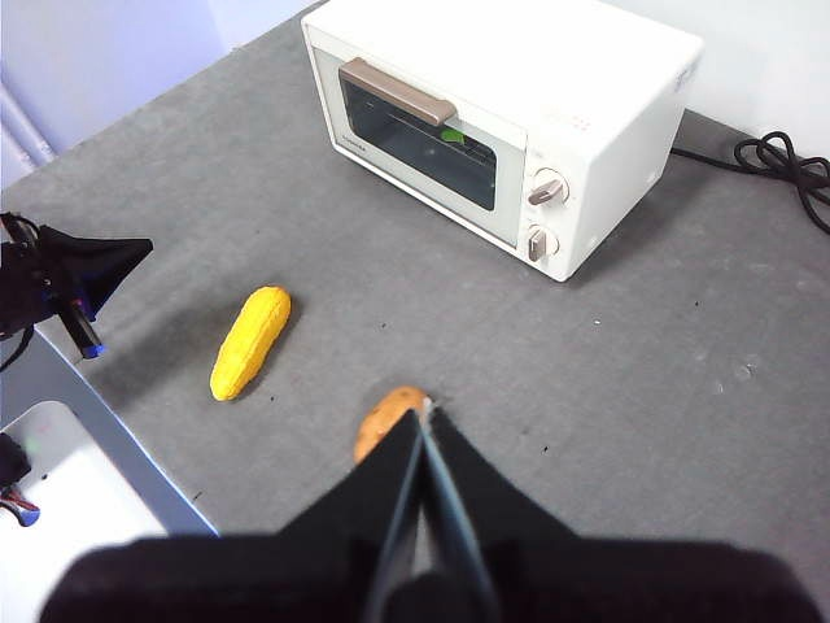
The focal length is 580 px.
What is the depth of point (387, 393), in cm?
59.5
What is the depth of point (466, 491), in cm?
9.2
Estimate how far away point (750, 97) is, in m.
0.740
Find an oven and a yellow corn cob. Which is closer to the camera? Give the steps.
Oven: pixel (507, 118), depth ≈ 52.1 cm
Yellow corn cob: pixel (252, 342), depth ≈ 59.6 cm
Depths: 52.1 < 59.6
Closer: oven
